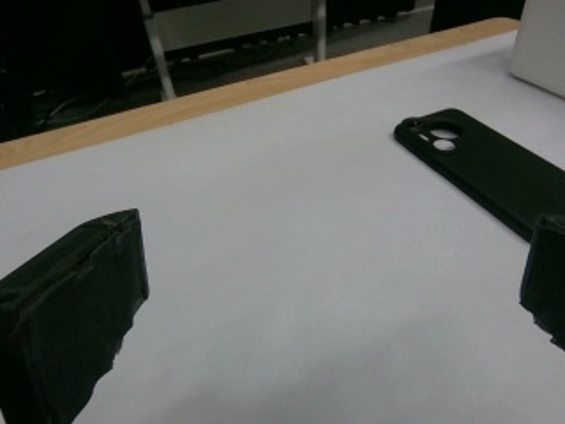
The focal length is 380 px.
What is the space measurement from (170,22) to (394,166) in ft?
5.042

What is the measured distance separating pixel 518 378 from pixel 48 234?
1.017ft

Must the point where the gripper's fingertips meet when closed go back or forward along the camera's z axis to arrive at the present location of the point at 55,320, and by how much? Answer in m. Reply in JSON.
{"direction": "back", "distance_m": 0.051}

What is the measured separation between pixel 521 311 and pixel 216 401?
0.569ft

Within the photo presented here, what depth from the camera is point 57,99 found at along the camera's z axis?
5.986 feet

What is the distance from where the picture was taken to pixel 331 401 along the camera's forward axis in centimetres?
18.4

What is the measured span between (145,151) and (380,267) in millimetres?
238

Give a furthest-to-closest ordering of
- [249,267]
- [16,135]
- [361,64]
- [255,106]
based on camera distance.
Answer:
[16,135] > [361,64] > [255,106] > [249,267]

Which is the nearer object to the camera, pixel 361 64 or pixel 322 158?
pixel 322 158

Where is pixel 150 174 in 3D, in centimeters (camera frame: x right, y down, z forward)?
(-11.1, -3.2, 32.8)

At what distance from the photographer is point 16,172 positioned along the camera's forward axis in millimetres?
342

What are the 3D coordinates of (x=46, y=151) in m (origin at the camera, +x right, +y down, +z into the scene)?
(-0.240, -0.062, 0.400)

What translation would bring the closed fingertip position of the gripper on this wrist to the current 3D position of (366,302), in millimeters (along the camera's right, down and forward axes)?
(35, 46, 110)

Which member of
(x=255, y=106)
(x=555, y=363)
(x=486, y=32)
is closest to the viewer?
(x=555, y=363)

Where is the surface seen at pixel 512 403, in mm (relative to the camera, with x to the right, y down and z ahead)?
(110, 91, 176)

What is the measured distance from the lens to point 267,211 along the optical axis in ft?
0.939

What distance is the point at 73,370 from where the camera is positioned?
0.217 ft

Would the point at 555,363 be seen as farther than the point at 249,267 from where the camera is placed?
No

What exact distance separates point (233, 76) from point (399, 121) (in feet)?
5.662

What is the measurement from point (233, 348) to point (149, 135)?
24.6 centimetres

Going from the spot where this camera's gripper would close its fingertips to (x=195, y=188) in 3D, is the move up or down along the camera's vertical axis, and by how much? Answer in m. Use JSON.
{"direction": "up", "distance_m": 0.027}

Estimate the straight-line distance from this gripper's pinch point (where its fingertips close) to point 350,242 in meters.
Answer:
0.149

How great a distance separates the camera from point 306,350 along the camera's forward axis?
204 millimetres

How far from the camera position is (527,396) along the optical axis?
0.585 ft

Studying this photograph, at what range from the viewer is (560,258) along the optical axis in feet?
0.252

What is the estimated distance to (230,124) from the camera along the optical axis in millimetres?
381

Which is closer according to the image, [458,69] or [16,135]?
[458,69]
